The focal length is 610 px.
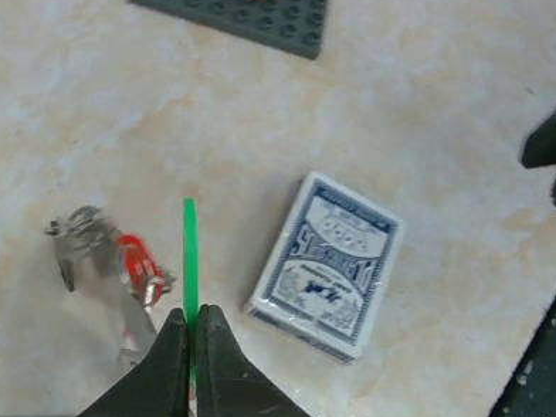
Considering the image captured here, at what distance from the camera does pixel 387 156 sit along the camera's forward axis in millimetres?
402

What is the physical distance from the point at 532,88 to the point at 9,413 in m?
0.404

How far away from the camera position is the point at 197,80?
0.381m

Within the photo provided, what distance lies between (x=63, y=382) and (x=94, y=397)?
0.68 inches

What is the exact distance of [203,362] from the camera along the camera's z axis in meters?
0.106

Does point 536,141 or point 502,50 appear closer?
point 536,141

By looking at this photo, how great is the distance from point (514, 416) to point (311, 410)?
119mm

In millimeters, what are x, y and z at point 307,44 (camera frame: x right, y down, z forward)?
(17, -105, 406)

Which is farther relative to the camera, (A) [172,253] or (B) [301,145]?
(B) [301,145]

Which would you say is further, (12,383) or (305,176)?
(305,176)

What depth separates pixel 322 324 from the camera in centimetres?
32.1

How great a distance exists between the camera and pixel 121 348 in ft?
0.988

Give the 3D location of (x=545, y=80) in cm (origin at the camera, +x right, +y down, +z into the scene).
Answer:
(18.9, -9.1, 47.2)

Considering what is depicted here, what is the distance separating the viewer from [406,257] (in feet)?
1.233

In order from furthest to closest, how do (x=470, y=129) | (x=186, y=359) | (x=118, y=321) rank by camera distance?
(x=470, y=129), (x=118, y=321), (x=186, y=359)

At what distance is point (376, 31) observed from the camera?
0.442m

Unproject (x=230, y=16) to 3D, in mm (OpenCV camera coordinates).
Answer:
(-32, -122, 397)

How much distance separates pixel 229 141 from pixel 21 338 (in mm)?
164

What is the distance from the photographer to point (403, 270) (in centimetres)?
37.2

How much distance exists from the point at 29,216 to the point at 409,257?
220mm

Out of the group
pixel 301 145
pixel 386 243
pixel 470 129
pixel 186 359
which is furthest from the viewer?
pixel 470 129

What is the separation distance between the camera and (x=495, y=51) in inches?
18.45

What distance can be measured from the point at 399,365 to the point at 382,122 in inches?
6.13
